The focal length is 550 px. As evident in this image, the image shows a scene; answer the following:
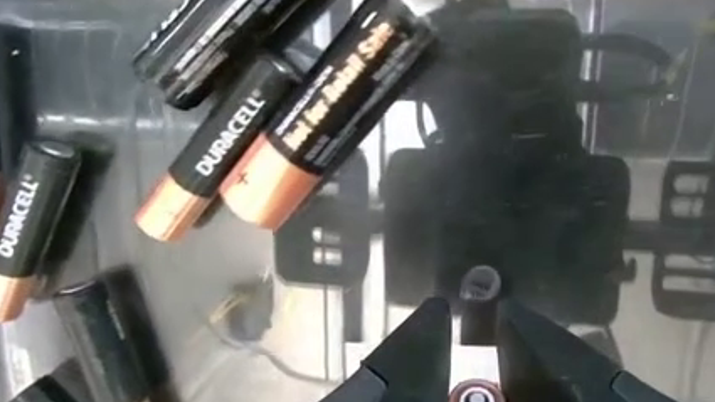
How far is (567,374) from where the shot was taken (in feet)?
0.22

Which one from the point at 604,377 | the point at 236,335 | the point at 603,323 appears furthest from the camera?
the point at 236,335

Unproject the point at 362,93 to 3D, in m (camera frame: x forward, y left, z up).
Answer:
(0.105, -0.001, 0.020)

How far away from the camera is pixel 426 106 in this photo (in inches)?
4.34

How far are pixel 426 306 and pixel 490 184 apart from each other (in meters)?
0.03

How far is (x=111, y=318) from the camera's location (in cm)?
13.1

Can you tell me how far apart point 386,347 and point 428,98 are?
5.3 cm

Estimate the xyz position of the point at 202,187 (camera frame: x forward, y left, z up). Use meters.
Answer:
(0.115, 0.031, 0.003)

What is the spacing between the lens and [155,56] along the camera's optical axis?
110 mm

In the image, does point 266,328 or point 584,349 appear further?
point 266,328

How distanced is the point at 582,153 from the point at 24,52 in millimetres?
120

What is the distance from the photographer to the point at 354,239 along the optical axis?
11.9cm

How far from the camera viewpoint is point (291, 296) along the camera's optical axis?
0.407 ft

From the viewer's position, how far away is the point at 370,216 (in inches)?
4.59

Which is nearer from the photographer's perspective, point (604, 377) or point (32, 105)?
point (604, 377)

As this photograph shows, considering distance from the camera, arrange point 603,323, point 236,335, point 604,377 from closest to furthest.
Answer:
point 604,377 → point 603,323 → point 236,335

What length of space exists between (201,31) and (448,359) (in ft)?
0.24

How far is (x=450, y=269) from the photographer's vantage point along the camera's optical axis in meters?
0.12

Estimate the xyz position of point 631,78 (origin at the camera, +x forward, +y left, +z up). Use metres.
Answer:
(0.100, -0.053, 0.024)

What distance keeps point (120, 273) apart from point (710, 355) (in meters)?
0.13

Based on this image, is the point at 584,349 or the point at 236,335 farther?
the point at 236,335

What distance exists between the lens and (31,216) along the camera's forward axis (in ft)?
0.42

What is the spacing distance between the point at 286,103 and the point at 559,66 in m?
0.05
